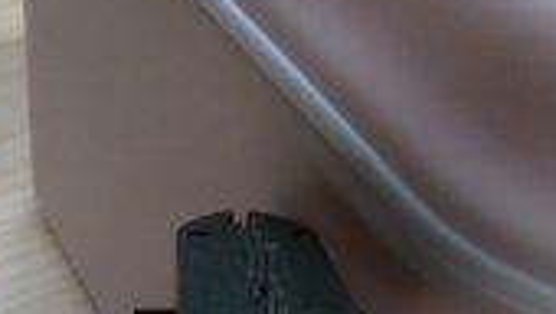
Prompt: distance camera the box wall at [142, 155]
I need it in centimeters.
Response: 14.5 centimeters

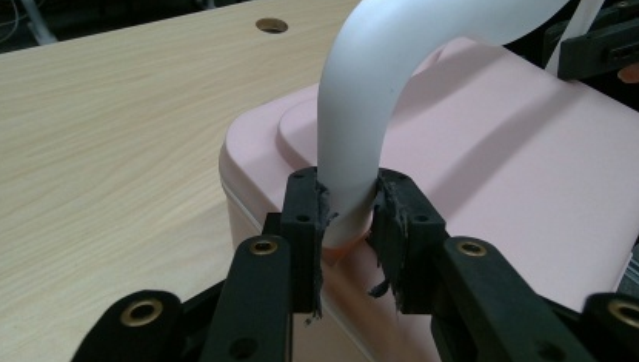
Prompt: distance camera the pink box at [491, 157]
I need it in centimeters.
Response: 16.3 centimeters

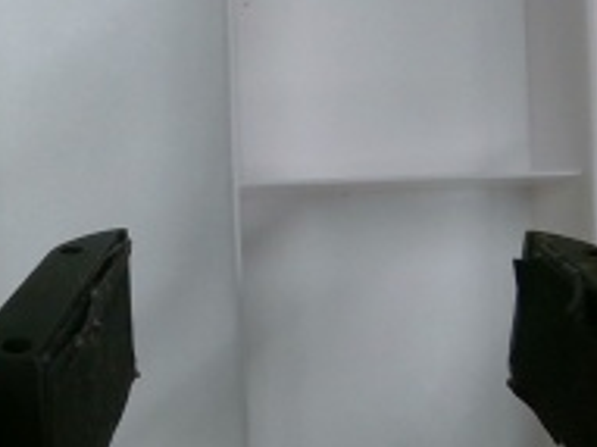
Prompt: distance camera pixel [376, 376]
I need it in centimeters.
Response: 17.0 centimeters

